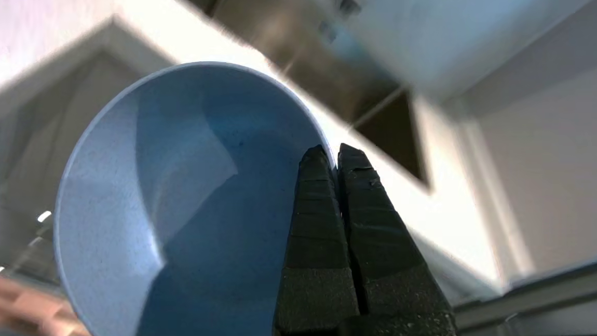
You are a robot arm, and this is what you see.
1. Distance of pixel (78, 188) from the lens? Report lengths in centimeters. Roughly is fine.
14 centimeters
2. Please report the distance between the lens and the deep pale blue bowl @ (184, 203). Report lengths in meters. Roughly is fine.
0.17 meters
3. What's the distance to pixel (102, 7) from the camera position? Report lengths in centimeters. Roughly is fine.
36 centimeters
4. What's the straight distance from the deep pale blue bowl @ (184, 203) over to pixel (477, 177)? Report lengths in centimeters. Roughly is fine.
69 centimeters
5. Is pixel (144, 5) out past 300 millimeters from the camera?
Yes
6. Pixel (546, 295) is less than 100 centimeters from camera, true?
Yes
